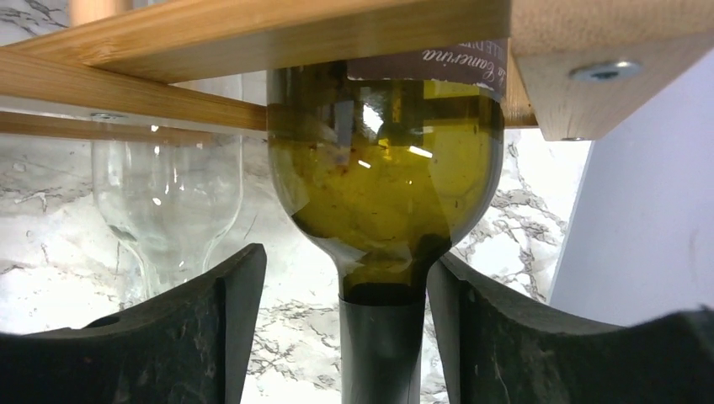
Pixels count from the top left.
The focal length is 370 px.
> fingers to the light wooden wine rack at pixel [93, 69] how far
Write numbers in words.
four inches
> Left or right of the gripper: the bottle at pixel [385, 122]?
right
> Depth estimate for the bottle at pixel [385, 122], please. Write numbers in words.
three inches
